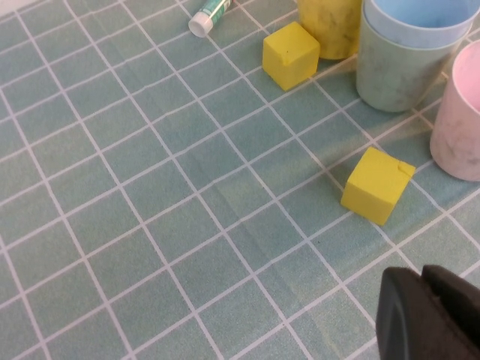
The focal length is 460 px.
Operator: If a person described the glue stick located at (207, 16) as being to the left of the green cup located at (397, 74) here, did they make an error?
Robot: no
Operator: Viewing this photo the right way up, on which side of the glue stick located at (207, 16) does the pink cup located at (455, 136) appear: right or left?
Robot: right
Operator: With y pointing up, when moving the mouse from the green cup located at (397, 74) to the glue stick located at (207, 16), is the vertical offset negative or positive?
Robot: positive
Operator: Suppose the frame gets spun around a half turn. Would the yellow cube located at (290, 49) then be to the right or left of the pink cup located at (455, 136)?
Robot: right
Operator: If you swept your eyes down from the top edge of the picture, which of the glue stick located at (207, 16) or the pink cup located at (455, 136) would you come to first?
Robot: the glue stick
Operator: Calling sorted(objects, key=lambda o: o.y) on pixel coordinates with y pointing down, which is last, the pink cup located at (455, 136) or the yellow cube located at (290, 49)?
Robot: the pink cup
